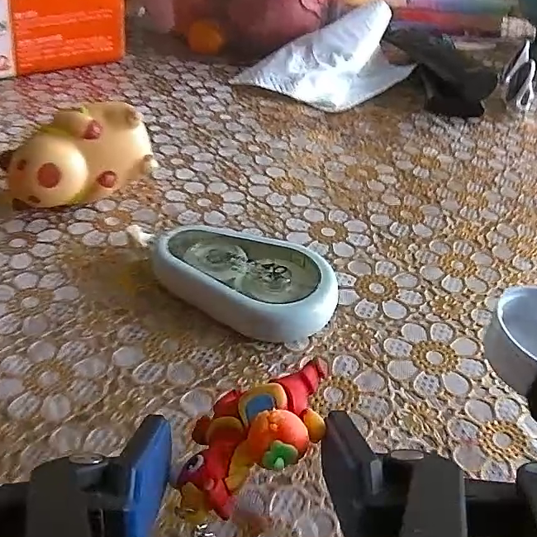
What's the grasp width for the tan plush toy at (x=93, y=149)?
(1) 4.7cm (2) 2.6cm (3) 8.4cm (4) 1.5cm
1
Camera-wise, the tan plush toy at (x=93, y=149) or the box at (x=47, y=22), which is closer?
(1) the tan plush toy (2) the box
1
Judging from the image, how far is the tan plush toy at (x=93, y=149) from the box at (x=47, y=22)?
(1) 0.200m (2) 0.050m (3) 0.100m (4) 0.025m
1
